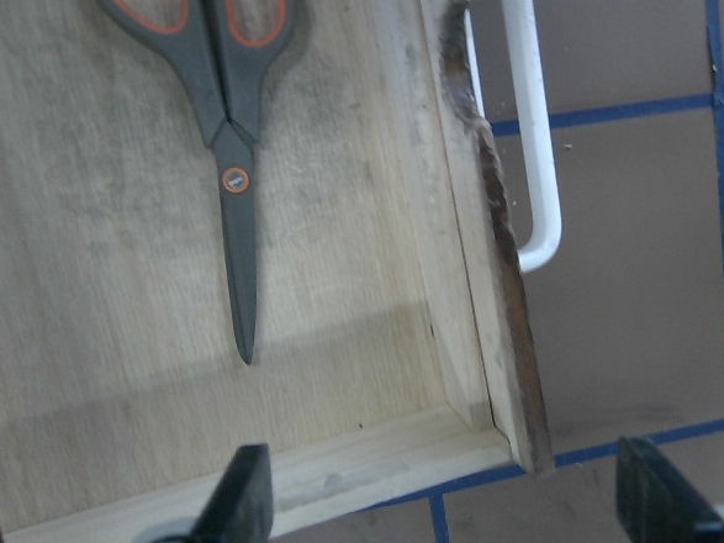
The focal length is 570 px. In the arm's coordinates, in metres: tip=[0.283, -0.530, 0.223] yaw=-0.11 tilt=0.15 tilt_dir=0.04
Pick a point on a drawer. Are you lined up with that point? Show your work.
Drawer: at (390, 383)
Going straight down, the gripper lands at: (390, 354)
Gap right in the image ≈ -0.001 m
Gap up in the image ≈ -0.013 m
Image right, in the arm's axes = (cos(yaw), sin(yaw)) = (cos(-0.11), sin(-0.11)) = (0.994, -0.110)
Image up, in the arm's axes = (-sin(yaw), cos(yaw)) = (0.110, 0.994)
Move = gap right · image right + gap up · image up = -0.001 · (0.994, -0.110) + (-0.013) · (0.110, 0.994) = (-0.002, -0.013) m
Target = tip + move = (0.283, -0.530) + (-0.002, -0.013) = (0.281, -0.543) m
Distance to move = √((-0.002)² + (-0.013)²) = 0.013 m
Lined up (within 0.02 m)? 0.013 < 0.02, so yes
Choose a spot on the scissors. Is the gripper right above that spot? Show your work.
Scissors: at (220, 64)
Going straight down, the gripper lands at: (390, 354)
Gap right in the image ≈ -0.068 m
Gap up in the image ≈ 0.128 m
Image right, in the arm's axes = (cos(yaw), sin(yaw)) = (cos(-0.11), sin(-0.11)) = (0.994, -0.110)
Image up, in the arm's axes = (-sin(yaw), cos(yaw)) = (0.110, 0.994)
Move = gap right · image right + gap up · image up = -0.068 · (0.994, -0.110) + 0.128 · (0.110, 0.994) = (-0.054, 0.135) m
Target = tip + move = (0.283, -0.530) + (-0.054, 0.135) = (0.229, -0.395) m
Distance to move = √((-0.054)² + 0.135²) = 0.145 m
Lined up (within 0.02 m)? 0.145 ≥ 0.02, so no
